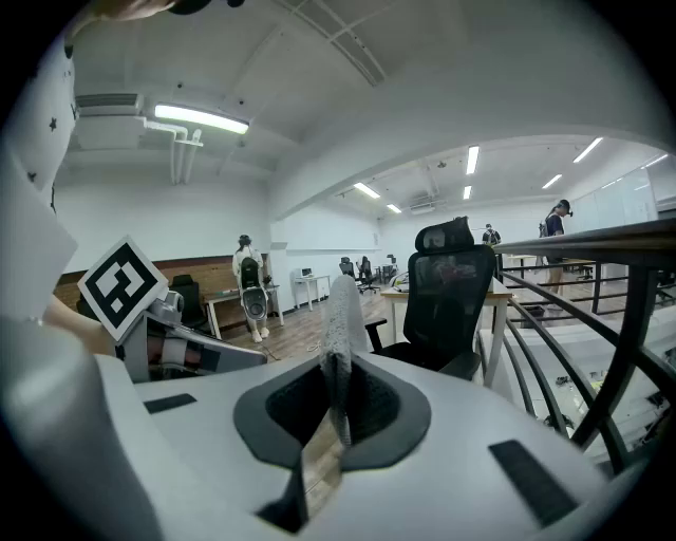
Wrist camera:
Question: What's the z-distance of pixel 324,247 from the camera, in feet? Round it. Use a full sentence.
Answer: The distance from the camera to pixel 324,247 comes out to 15 ft.

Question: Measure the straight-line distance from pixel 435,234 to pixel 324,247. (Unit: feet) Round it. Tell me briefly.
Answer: Straight-line distance, pixel 435,234 to pixel 324,247: 13 ft.

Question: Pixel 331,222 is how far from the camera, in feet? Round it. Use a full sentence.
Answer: Seen from the camera, pixel 331,222 lies at a depth of 15 ft.

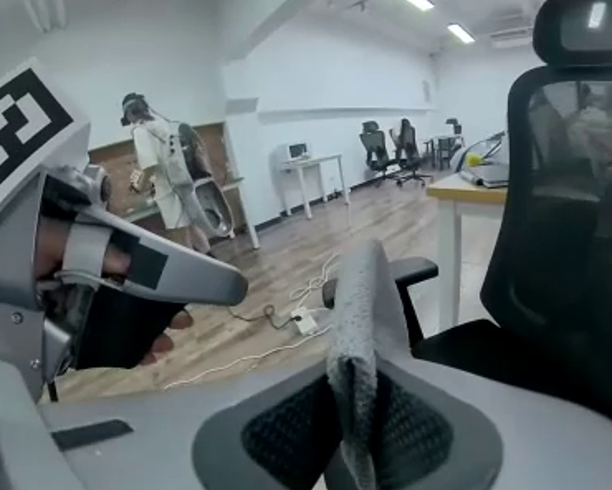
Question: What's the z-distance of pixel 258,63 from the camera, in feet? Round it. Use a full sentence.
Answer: The distance from the camera to pixel 258,63 comes out to 9 ft.

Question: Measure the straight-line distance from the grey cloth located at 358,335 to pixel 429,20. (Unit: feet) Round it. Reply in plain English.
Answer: Straight-line distance, the grey cloth located at 358,335 to pixel 429,20: 19 ft.

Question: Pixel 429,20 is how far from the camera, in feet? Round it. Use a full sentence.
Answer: Seen from the camera, pixel 429,20 lies at a depth of 11 ft.

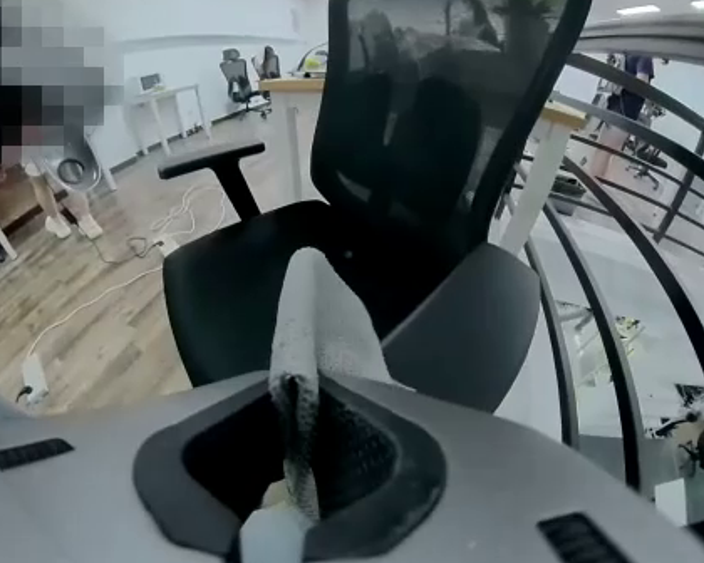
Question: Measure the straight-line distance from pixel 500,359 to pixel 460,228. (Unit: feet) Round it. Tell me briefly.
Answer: Straight-line distance, pixel 500,359 to pixel 460,228: 1 ft.

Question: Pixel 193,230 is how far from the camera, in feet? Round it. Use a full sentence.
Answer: Seen from the camera, pixel 193,230 lies at a depth of 4 ft.

